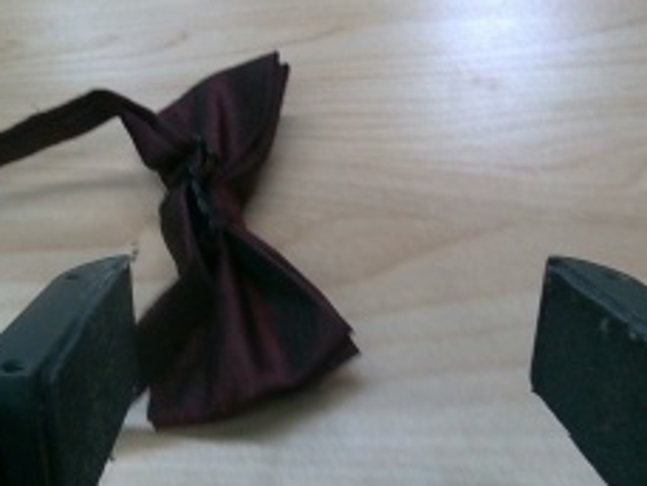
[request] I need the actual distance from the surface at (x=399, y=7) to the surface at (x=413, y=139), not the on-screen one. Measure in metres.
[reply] 0.073
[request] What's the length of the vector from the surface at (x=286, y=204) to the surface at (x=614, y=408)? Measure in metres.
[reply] 0.130
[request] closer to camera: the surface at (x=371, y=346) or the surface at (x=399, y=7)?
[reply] surface at (x=371, y=346)
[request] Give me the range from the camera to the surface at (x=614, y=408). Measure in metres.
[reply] 0.082
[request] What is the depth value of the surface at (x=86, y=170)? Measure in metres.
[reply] 0.217
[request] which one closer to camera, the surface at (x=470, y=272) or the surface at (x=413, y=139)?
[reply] surface at (x=470, y=272)
